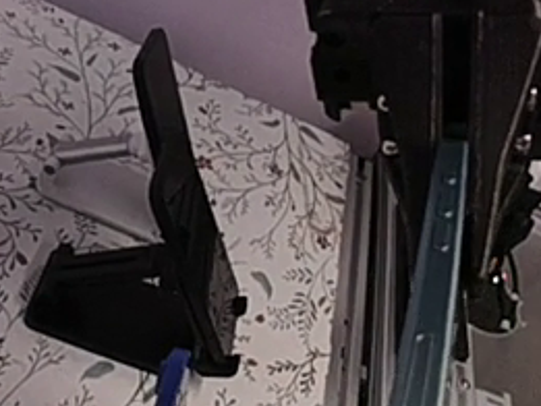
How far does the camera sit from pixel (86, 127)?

About 603 mm from the camera.

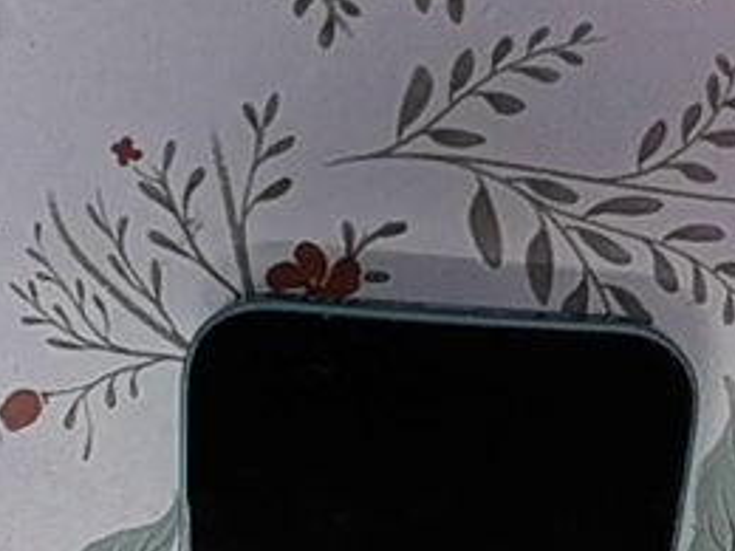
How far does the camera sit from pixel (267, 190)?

About 133 mm from the camera.

